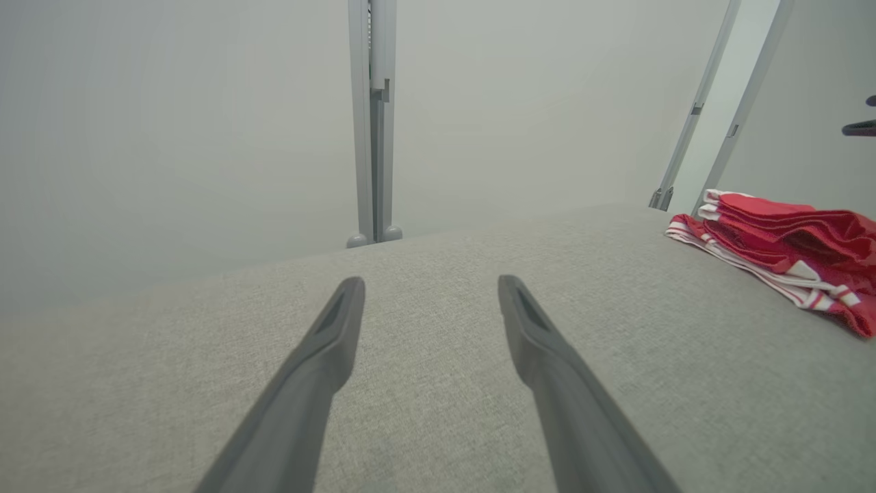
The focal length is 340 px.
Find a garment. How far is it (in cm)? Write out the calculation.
Position in the image: (787, 247)
Opposite edges: (769, 286), (807, 205)
Apparent size = sqrt((807 - 769)**2 + (286 - 205)**2) = 89 px
Real size ~ 7.9 cm
Depth = focal length * real size / apparent size = 340 * 7.9 / 89 = 30.2 cm
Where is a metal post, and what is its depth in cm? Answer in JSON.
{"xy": [378, 137], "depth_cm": 57.5}
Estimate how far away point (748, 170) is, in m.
0.928
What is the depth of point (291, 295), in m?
0.245
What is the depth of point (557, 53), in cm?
66.0
